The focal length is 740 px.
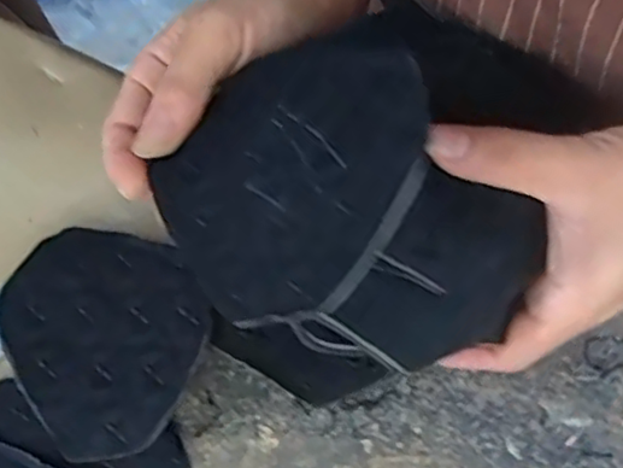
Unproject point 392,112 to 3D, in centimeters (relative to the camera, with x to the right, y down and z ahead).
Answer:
(2.5, -3.8, 23.2)

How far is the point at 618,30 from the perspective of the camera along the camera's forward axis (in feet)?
0.86

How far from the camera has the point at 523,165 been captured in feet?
0.82

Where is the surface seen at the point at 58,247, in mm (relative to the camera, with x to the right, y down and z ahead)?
(-119, 7, 354)

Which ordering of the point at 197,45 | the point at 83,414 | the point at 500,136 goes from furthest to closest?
1. the point at 83,414
2. the point at 197,45
3. the point at 500,136

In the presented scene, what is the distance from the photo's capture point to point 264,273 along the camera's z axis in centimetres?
23.7

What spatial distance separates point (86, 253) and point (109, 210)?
0.02m

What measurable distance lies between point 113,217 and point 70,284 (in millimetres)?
37

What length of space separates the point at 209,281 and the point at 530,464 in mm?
170

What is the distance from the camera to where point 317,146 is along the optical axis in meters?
0.24

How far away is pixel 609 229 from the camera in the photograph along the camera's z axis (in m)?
0.25

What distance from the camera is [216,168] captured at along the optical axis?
0.26m

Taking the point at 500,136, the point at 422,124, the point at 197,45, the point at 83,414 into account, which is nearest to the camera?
the point at 422,124

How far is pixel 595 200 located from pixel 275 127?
11.1cm

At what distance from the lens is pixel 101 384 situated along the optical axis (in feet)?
1.04

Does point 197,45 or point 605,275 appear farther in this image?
point 197,45

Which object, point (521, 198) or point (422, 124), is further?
point (521, 198)

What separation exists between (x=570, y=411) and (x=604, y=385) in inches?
0.77

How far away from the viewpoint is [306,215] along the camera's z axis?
0.775 feet

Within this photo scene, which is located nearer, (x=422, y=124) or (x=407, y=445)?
(x=422, y=124)

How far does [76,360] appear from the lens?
32.6cm

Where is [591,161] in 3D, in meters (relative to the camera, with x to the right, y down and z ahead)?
(0.094, -0.024, 0.245)
